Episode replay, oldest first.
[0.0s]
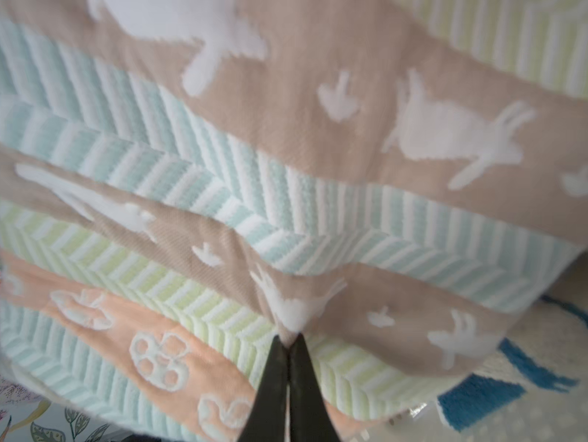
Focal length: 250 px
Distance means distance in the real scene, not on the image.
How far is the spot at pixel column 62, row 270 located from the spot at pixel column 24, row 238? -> 1.7 centimetres
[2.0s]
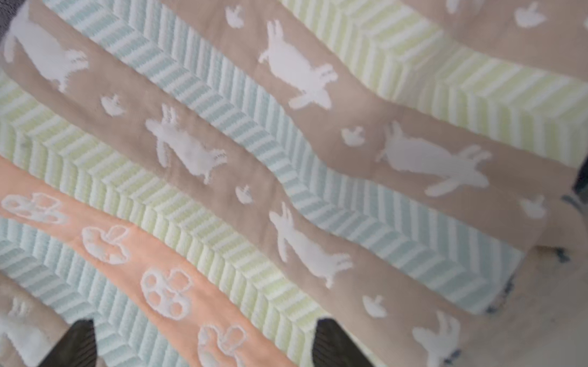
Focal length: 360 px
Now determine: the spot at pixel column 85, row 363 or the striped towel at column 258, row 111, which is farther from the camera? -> The striped towel at column 258, row 111
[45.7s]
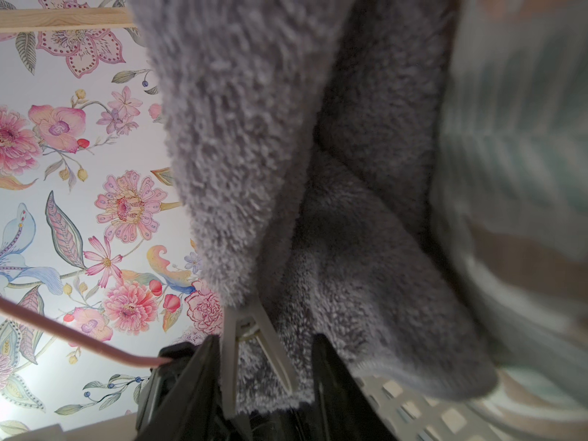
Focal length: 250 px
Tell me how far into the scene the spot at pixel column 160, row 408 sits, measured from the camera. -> 6.0 centimetres
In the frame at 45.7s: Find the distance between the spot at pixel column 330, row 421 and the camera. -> 7.8 centimetres
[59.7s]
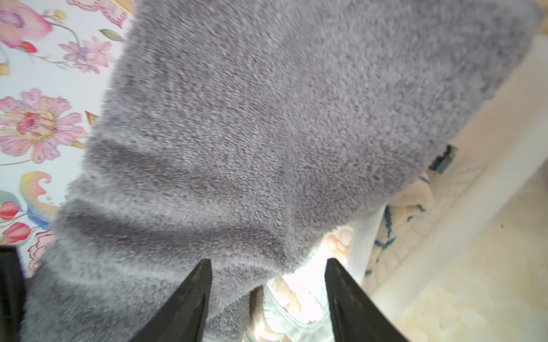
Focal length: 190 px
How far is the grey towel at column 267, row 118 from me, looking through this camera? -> 13.2 centimetres
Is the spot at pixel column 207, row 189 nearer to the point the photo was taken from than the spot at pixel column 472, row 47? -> No
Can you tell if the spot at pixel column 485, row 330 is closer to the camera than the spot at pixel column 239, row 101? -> No
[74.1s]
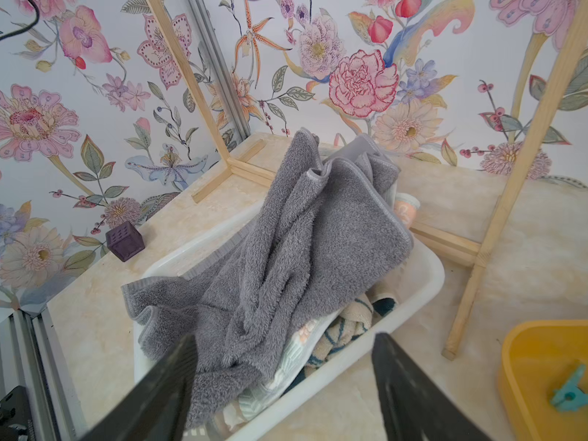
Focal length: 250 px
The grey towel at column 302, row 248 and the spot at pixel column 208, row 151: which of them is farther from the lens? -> The spot at pixel column 208, row 151
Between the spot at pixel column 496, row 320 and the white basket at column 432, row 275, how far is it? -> 13.6 centimetres
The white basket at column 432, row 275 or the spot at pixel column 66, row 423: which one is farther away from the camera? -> The spot at pixel column 66, row 423
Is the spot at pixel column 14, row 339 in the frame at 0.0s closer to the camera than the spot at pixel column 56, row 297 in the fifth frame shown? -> Yes
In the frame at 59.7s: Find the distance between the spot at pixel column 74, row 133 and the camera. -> 48.2 centimetres
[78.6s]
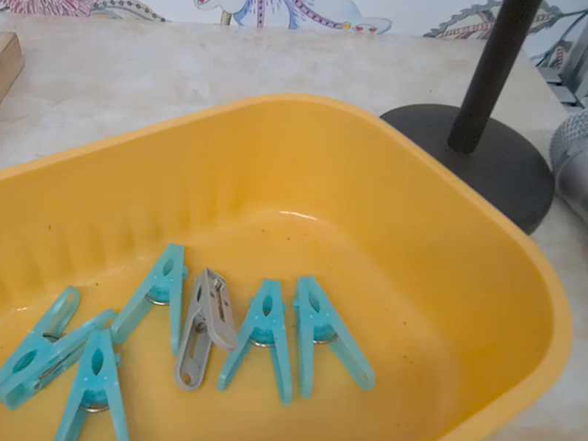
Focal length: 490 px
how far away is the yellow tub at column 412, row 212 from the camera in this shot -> 23.0 centimetres
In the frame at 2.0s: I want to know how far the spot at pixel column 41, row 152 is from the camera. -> 14.6 centimetres
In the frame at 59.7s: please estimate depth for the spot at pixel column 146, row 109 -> 11.7 centimetres
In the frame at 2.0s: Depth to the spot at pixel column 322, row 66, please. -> 15.8 centimetres
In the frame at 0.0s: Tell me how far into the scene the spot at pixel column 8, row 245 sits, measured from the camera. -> 9.1 centimetres
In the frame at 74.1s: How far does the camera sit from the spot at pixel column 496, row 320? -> 32.7 centimetres
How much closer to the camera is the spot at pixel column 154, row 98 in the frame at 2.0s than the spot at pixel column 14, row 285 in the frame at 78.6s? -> 4.9 centimetres
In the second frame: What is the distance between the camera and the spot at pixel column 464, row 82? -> 16.2 centimetres
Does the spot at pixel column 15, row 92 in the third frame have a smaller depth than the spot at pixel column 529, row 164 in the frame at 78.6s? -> No
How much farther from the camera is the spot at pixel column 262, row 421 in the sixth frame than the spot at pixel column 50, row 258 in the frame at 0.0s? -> 10.0 centimetres
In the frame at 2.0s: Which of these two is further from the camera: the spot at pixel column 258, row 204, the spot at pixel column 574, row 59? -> The spot at pixel column 258, row 204
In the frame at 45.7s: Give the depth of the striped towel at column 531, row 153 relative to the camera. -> 5.4 centimetres
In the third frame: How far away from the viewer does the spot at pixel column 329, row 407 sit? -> 7.8 centimetres
